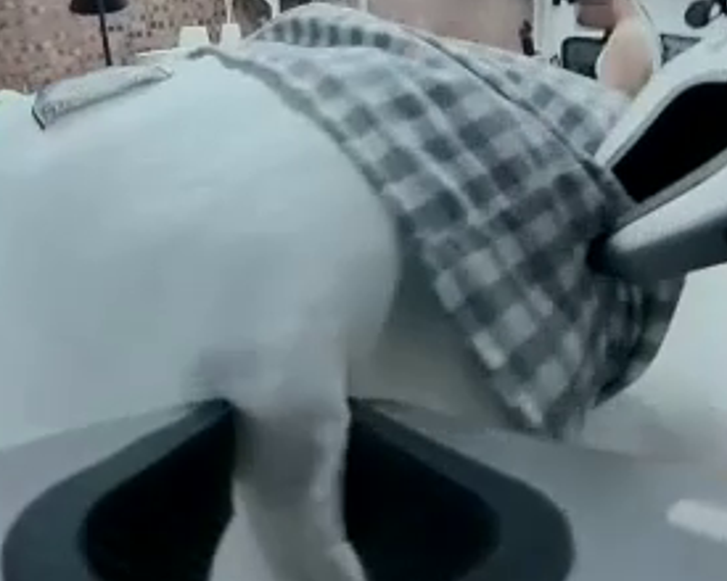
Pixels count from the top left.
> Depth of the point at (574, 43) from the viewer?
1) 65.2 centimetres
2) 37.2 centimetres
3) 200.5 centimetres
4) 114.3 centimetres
3
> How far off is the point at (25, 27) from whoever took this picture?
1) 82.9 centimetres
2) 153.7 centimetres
2
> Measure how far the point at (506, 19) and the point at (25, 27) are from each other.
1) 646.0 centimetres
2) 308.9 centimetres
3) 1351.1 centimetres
1
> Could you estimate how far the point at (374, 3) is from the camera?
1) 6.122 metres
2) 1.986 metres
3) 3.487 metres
3
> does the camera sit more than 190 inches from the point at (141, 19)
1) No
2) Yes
1
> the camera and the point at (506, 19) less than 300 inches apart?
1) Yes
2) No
1
